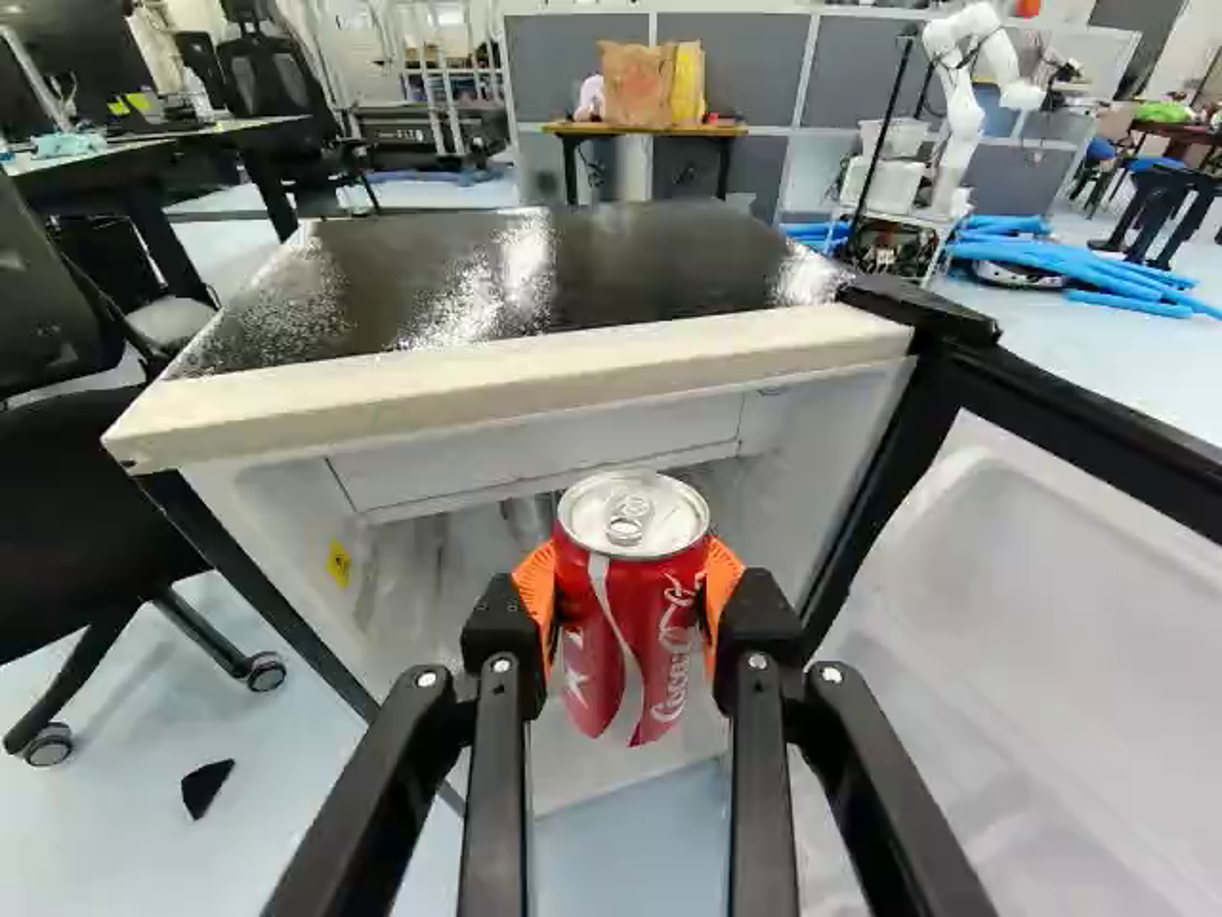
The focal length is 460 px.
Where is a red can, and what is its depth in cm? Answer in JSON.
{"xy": [631, 619], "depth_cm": 15.4}
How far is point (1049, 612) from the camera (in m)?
0.26
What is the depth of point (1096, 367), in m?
1.91
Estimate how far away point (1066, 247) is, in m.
2.56
